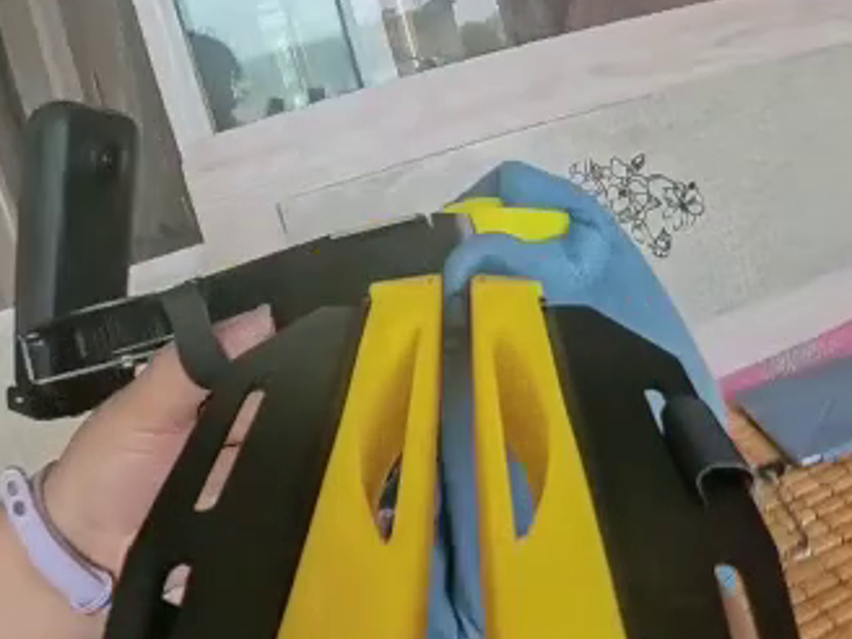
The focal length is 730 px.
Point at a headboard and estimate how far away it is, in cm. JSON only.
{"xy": [785, 164], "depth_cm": 99.7}
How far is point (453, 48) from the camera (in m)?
1.020
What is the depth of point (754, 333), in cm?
102.7
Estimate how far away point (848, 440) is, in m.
0.805
